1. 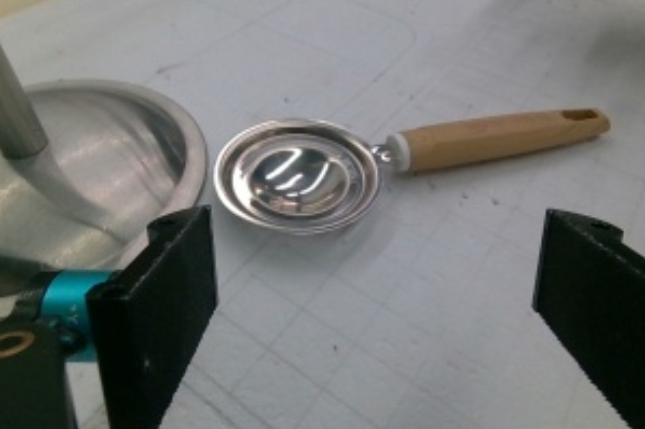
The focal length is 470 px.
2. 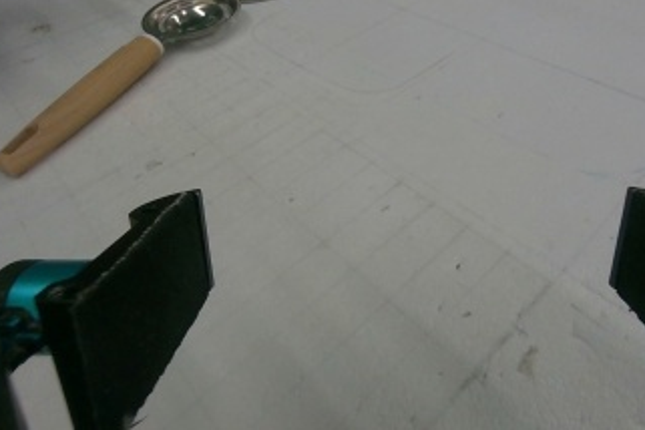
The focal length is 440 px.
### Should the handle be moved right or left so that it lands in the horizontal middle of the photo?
Right.

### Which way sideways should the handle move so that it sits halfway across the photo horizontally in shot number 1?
Left.

